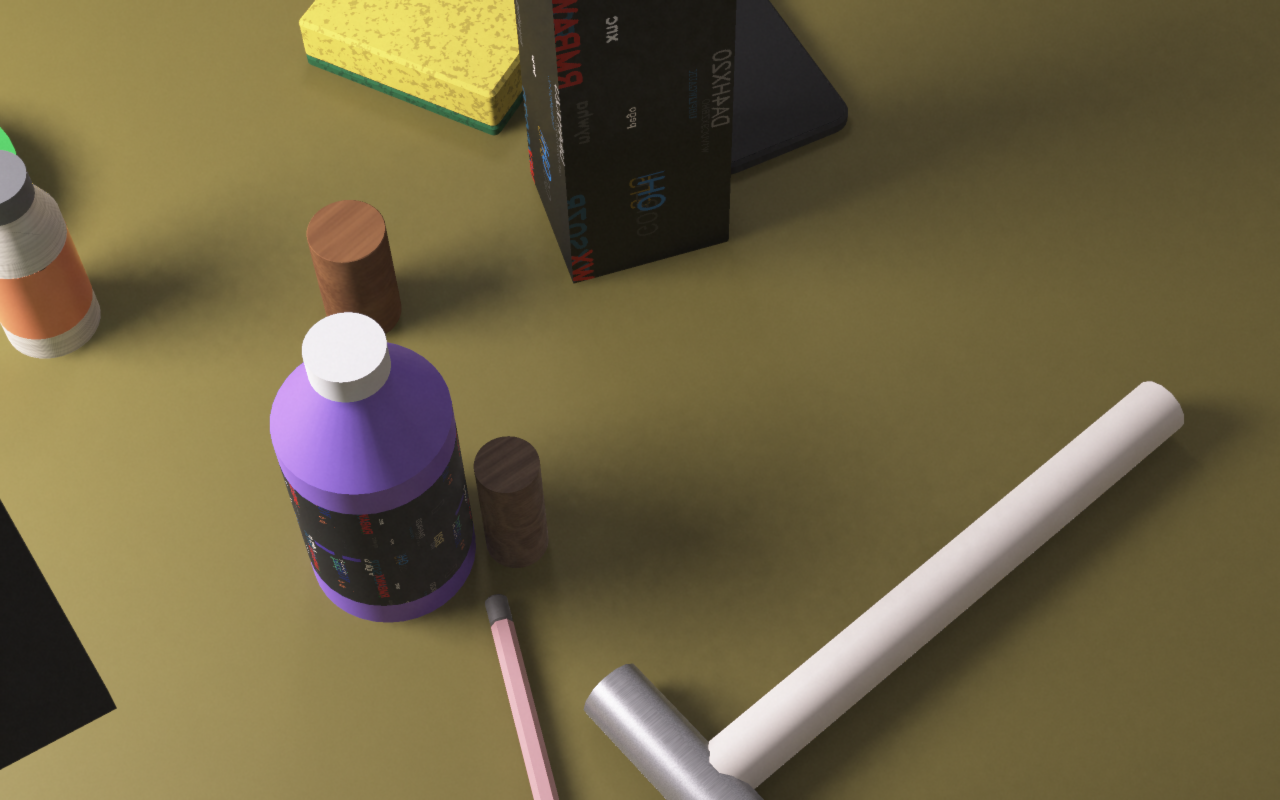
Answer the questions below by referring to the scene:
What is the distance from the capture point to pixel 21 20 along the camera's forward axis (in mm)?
1005

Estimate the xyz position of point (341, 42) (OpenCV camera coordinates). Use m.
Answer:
(-0.142, -0.170, 0.956)

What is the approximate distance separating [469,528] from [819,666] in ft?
0.497

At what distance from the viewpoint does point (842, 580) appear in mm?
826

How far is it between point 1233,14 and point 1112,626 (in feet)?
1.146

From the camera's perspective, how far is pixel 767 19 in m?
0.985

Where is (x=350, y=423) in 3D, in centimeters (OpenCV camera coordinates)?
(-10.4, 0.8, 72.2)

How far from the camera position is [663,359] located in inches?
34.92

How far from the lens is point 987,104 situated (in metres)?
0.964

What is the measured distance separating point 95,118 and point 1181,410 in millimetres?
523

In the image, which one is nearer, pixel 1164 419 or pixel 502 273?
pixel 1164 419

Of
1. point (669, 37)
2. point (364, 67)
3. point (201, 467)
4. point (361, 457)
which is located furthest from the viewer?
point (364, 67)

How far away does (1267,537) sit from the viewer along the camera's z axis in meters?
0.833

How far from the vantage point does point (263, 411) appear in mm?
876

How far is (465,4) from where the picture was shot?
96.4 centimetres

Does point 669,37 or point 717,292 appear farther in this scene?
point 717,292

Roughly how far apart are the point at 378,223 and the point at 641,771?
0.259m
